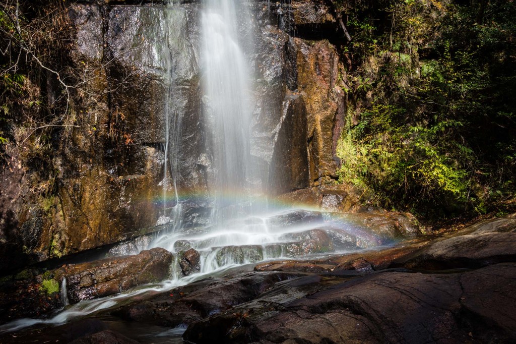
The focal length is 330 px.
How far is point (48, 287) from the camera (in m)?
5.914
